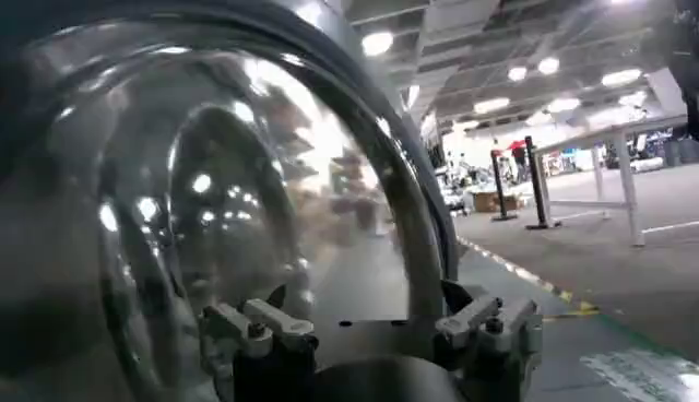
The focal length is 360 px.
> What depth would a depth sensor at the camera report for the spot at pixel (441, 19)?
5.82m.
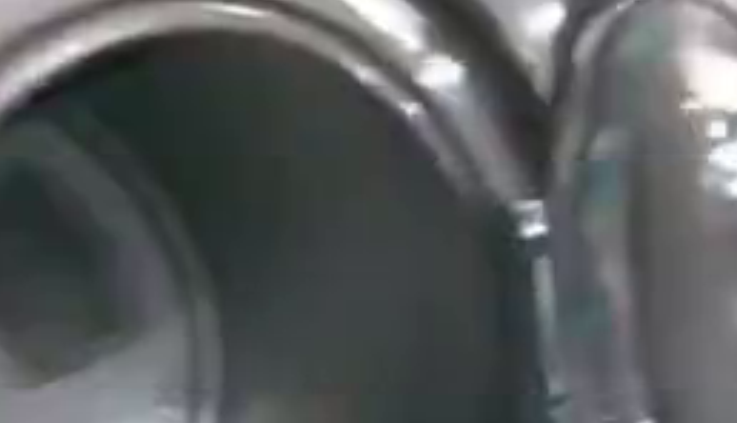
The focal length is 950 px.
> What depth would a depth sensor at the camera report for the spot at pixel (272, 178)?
0.64m.
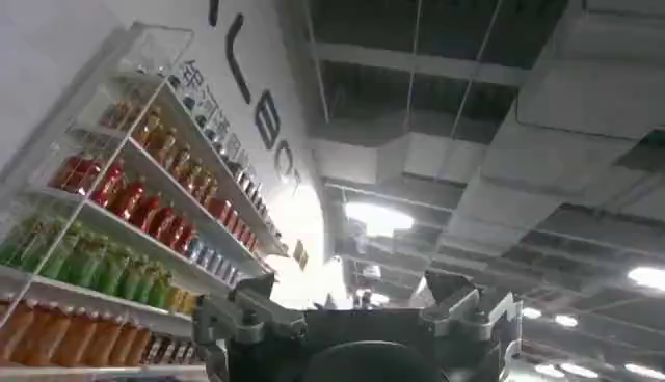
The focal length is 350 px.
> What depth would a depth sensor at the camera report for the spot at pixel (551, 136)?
3.29m.
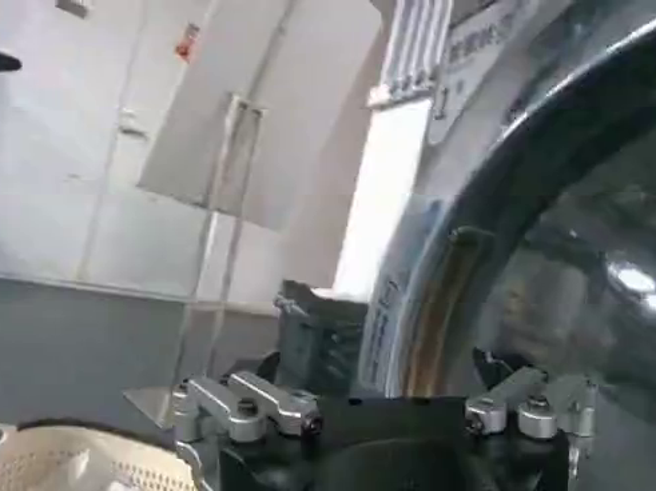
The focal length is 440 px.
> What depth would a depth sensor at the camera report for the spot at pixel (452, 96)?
0.44m.
